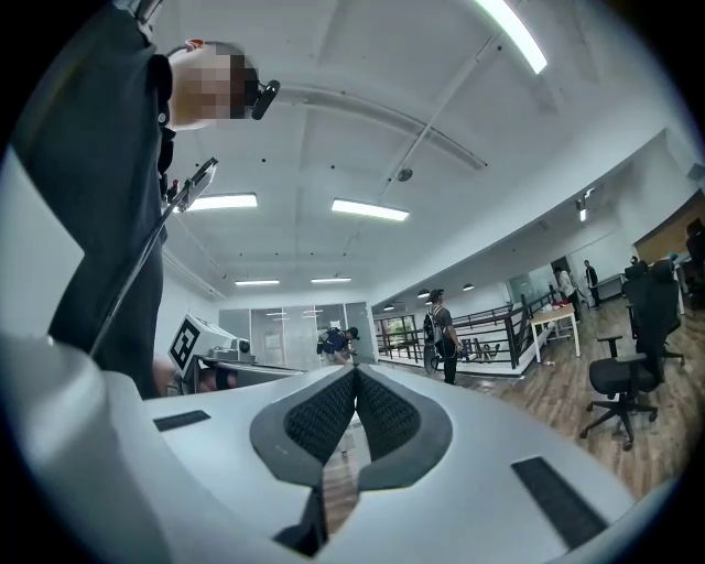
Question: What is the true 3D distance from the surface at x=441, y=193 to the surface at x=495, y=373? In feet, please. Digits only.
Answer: 11.8

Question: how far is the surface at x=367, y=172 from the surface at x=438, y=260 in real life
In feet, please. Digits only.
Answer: 7.6

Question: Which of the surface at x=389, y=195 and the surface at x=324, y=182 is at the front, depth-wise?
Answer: surface at x=324, y=182

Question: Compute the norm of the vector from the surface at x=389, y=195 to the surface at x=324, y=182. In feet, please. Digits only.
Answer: 4.3

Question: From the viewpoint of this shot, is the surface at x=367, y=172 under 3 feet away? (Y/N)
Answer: N

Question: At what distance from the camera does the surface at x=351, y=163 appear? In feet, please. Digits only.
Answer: 7.6

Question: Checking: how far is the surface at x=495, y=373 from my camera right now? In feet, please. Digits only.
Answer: 6.9

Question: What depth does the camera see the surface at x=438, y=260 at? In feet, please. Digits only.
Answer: 11.2

